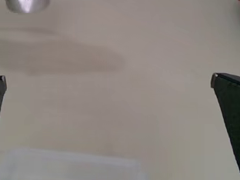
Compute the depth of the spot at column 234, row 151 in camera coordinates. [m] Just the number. 0.095
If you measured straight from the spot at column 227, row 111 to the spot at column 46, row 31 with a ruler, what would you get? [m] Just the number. 0.363
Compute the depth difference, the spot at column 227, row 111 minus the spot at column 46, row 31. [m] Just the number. -0.323
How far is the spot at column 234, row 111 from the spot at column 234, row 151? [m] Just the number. 0.012
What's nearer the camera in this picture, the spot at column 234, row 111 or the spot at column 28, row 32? spot at column 234, row 111
